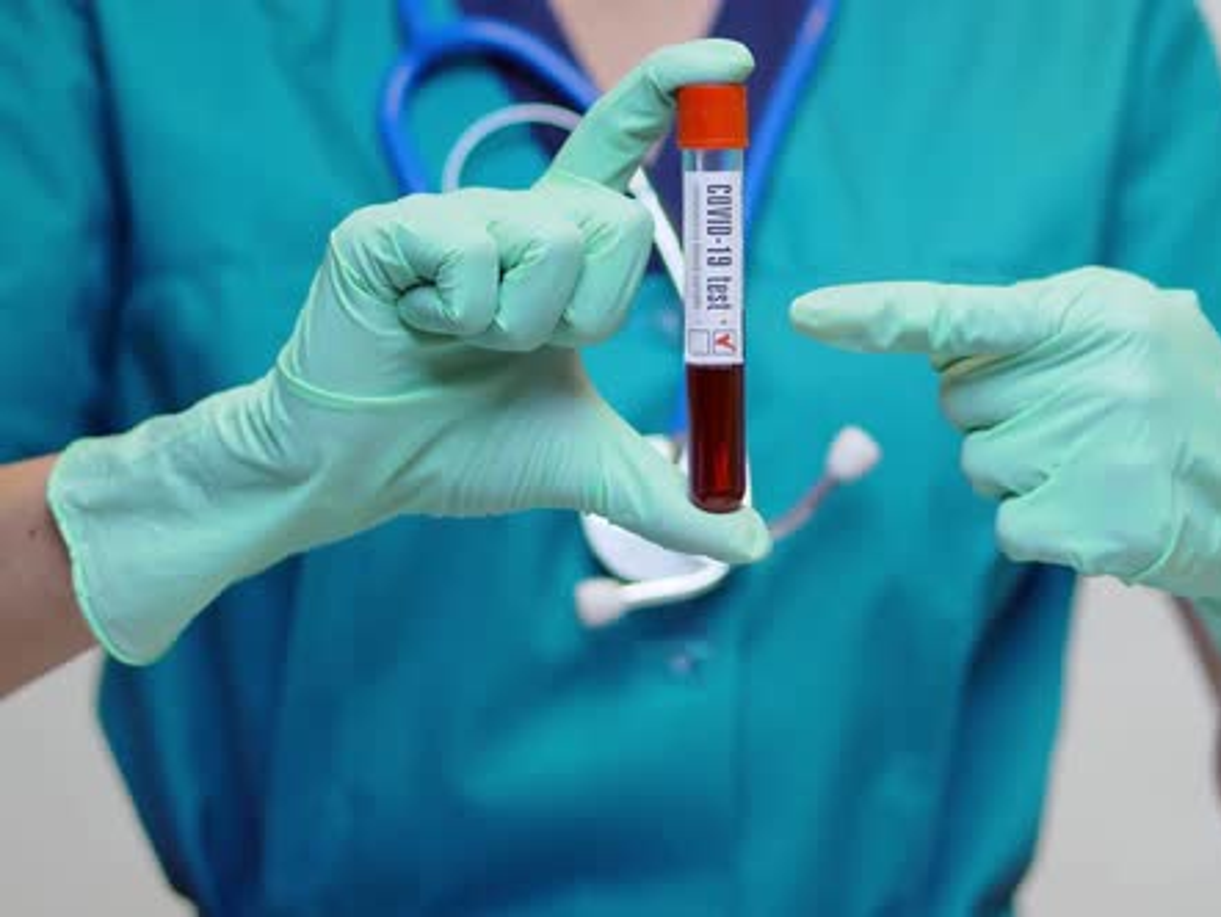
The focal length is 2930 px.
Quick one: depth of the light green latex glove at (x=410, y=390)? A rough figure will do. Close to 681 millimeters.
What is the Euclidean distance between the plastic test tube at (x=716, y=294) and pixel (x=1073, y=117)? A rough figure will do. roughly 172 millimeters
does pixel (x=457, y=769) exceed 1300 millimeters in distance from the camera no
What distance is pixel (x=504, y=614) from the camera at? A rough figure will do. About 762 millimeters.
